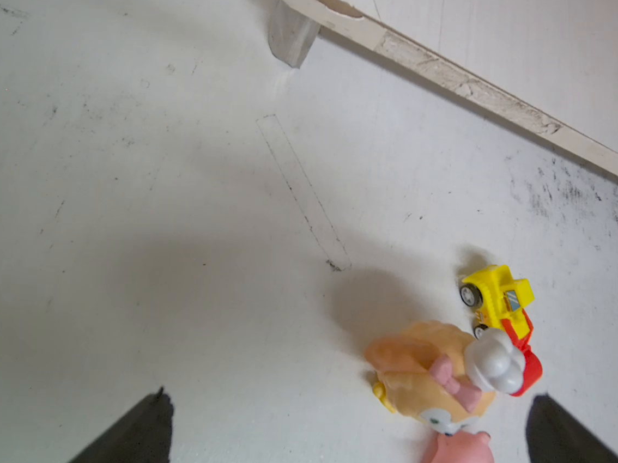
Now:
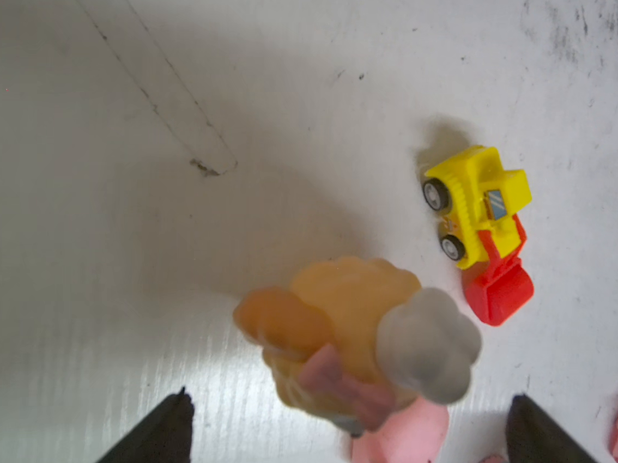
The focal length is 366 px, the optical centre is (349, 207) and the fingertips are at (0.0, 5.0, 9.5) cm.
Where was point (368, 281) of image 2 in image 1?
[450, 329]
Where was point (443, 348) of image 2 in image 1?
[507, 362]
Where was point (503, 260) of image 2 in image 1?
[520, 342]
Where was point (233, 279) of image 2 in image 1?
[346, 340]
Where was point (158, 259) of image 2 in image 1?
[304, 320]
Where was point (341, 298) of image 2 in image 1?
[439, 337]
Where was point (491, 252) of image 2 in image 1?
[511, 335]
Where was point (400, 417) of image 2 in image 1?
[461, 456]
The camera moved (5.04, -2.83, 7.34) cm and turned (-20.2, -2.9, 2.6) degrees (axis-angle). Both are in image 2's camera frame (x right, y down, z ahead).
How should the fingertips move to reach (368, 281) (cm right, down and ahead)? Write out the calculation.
Same point in image 1: (450, 329)
Lens distortion: small
Corrected for the turn = (450, 329) rotated by (20.2, 2.9, -2.6) degrees = (467, 192)
Disparity in x = 467 - 368 = 99 px
Pixels from centre = 467 - 349 = 118 px
Depth = (focal length * move right - pixels from centre * move ahead) / disparity = (366 * 5.04 - 118 * 7.34) / 99 = (1844.64 - 866.12) / 99 = 978.52 / 99 = 9.9 cm
Right of the camera = (x - centre x) * depth / focal length = (368 - 349) * 9.9 / 366 = 0.5 cm
Down from the camera = (y - centre y) * depth / focal length = (281 - 207) * 9.9 / 366 = 2.0 cm
Offset = (right, down, depth) - fingertips = (0.5, 2.0, 9.9) - (0.0, 5.0, 9.5) = (0.5, -3.0, 0.4) cm
Would the fingertips close on that exact spot? no
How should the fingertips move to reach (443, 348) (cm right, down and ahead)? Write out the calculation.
Same point in image 1: (507, 362)
Lens distortion: small
Corrected for the turn = (507, 362) rotated by (20.2, 2.9, -2.6) degrees = (520, 219)
Disparity in y = 219 - 348 = -129 px
Pixels from centre = 219 - 207 = 12 px
Depth = (focal length * move down - pixels from centre * move ahead) / disparity = (366 * (-2.83) - 12 * 7.34) / (-129) = (-1035.78 - 88.08) / (-129) = -1123.86 / (-129) = 8.7 cm
Right of the camera: about 2.3 cm
Down from the camera: about 3.2 cm
Offset = (right, down, depth) - fingertips = (2.3, 3.2, 8.7) - (0.0, 5.0, 9.5) = (2.3, -1.8, -0.8) cm
Would the fingertips close on that exact spot? no
